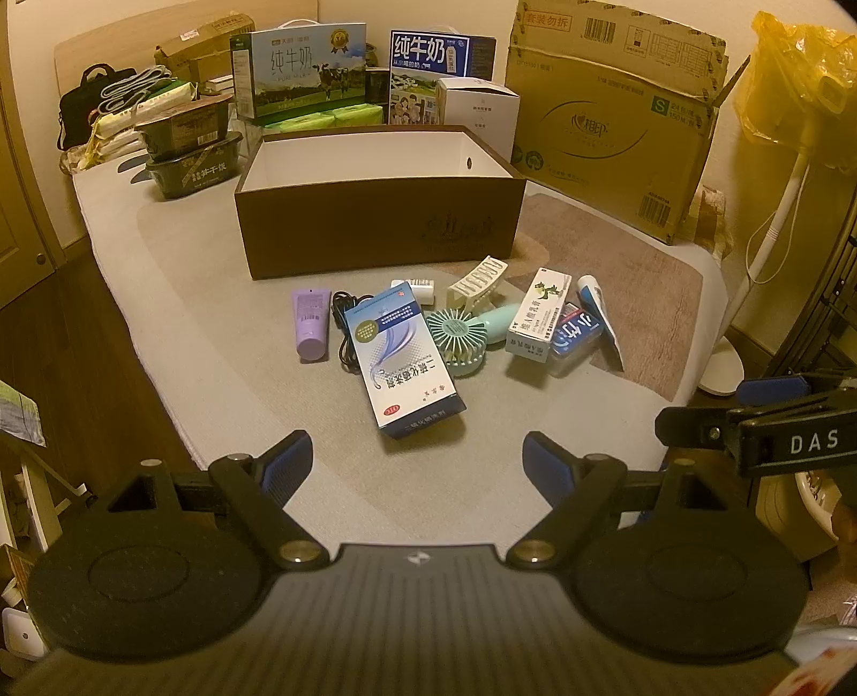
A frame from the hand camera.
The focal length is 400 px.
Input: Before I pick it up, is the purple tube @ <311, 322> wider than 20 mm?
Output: yes
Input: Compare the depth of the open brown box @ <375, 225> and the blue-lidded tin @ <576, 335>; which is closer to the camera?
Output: the blue-lidded tin
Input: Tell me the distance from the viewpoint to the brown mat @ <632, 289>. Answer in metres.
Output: 0.505 m
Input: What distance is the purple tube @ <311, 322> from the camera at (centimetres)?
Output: 38.3 cm
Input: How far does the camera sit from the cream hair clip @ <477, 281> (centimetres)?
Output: 41.9 cm
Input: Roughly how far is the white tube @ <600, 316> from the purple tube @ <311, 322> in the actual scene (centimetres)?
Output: 30.6 cm
